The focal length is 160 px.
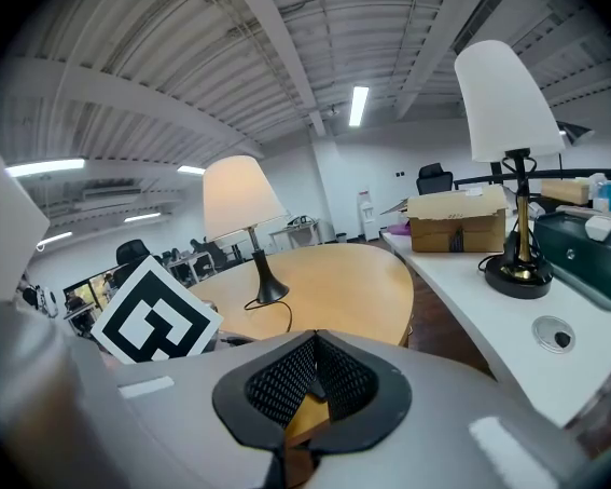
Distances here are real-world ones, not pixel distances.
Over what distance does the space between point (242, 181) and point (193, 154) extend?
4.141 meters

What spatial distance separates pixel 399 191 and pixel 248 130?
12.009ft

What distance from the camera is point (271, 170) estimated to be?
4024mm

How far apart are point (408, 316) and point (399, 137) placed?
4421 millimetres

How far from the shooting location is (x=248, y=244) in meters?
4.569

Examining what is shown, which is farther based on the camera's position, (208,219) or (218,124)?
(218,124)

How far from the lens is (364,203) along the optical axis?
3.427 meters

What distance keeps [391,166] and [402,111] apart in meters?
1.285

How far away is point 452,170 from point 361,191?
2.465 metres

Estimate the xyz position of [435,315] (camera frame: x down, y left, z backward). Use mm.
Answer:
(546, -1002, -972)

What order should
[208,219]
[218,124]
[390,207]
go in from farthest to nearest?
[390,207]
[218,124]
[208,219]

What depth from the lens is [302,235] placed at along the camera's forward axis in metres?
4.412

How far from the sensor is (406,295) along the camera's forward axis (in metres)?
0.278

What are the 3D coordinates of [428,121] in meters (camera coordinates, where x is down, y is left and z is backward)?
(-3.034, -2.913, -2.792)

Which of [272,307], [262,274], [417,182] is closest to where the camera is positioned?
[272,307]

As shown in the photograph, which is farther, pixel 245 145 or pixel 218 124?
pixel 245 145

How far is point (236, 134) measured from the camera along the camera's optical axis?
9.265ft

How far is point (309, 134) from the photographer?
3477mm

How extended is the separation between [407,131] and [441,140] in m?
0.898

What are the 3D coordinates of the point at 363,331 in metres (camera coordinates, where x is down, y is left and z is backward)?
(0.137, -0.090, -0.226)

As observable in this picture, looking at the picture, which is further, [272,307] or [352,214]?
[352,214]

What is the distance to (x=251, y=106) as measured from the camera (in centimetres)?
228.5

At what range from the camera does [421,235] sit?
0.386m
